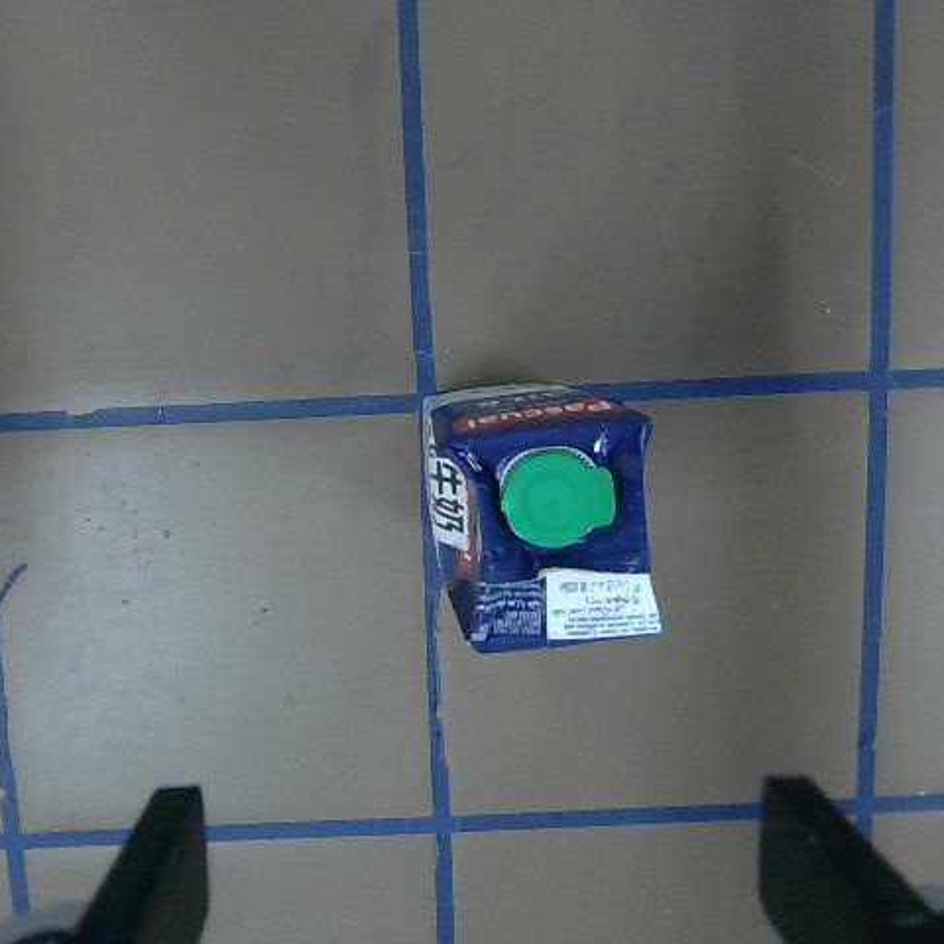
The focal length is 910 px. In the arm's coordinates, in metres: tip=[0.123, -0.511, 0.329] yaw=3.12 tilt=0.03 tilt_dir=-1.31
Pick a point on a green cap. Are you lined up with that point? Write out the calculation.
Green cap: at (555, 496)
Going straight down, the gripper lands at: (446, 579)
Gap right in the picture ≈ 0.034 m
Gap up in the picture ≈ 0.039 m
Picture right, in the arm's axes = (cos(yaw), sin(yaw)) = (cos(3.12), sin(3.12)) = (-1.000, 0.022)
Picture up, in the arm's axes = (-sin(yaw), cos(yaw)) = (-0.022, -1.000)
Move = gap right · picture right + gap up · picture up = 0.034 · (-1.000, 0.022) + 0.039 · (-0.022, -1.000) = (-0.035, -0.038) m
Goal = tip + move = (0.123, -0.511) + (-0.035, -0.038) = (0.088, -0.549) m
Length of the move = √((-0.035)² + (-0.038)²) = 0.052 m
Lined up (within 0.02 m)? 0.052 ≥ 0.02, so no
